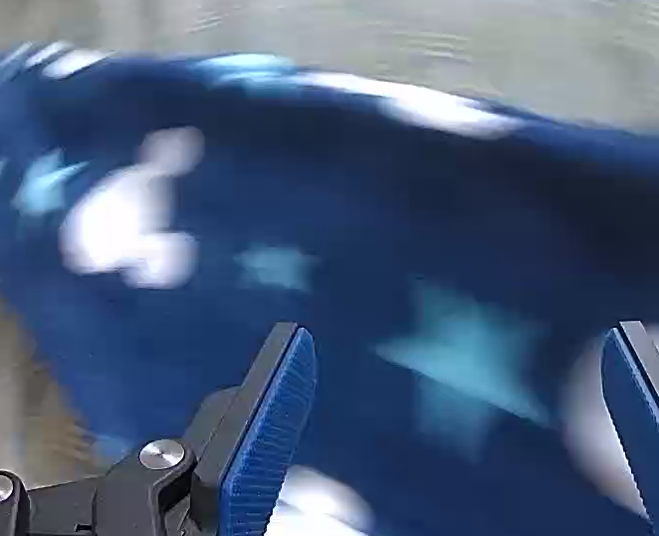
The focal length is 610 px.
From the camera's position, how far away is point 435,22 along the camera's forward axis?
347 mm

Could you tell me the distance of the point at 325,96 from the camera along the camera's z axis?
301mm

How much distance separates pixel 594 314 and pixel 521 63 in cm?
15.2

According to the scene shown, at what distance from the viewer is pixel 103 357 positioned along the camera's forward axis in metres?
0.298

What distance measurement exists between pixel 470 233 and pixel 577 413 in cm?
9.1

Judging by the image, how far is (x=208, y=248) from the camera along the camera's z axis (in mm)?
305

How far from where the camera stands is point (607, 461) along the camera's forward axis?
214 mm

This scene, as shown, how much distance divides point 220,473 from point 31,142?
0.401 meters

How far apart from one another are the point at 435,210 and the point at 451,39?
0.129 meters

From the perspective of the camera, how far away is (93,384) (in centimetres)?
29.2

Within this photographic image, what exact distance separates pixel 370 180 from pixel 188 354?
0.119 metres

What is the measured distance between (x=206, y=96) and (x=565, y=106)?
201 mm

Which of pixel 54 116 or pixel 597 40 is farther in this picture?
pixel 54 116

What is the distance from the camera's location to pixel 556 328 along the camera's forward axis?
242mm

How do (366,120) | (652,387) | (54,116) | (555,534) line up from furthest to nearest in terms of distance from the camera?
(54,116) > (366,120) > (555,534) > (652,387)

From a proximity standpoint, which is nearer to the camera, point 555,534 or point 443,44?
point 555,534

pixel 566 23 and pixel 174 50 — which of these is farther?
pixel 174 50

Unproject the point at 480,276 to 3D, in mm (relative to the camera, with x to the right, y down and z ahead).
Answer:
(64, 4, 257)

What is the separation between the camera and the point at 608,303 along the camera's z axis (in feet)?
0.783

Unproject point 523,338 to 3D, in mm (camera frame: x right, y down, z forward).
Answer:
(79, 30, 244)

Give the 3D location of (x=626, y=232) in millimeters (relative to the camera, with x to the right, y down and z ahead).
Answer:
(126, -13, 240)

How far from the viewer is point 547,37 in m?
0.309

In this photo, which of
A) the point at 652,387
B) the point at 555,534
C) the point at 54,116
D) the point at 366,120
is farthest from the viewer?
the point at 54,116
